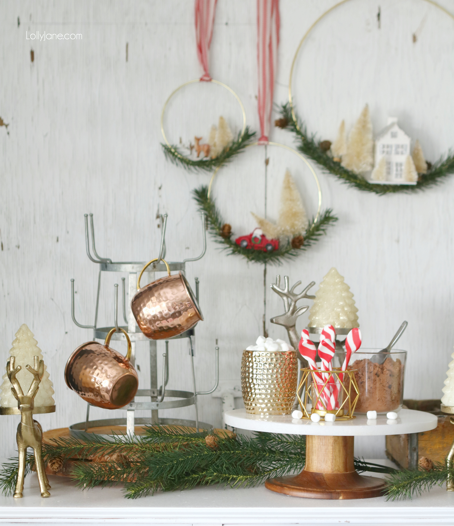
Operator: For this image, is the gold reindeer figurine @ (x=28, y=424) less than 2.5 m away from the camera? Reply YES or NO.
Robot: YES
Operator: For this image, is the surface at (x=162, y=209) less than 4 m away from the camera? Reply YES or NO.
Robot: YES
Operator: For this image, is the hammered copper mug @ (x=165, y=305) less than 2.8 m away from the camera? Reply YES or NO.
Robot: YES
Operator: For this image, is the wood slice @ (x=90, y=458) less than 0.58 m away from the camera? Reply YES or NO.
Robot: NO
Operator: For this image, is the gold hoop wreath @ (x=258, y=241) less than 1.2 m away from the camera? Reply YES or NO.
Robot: NO
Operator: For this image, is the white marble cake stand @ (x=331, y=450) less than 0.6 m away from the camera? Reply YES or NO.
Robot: NO
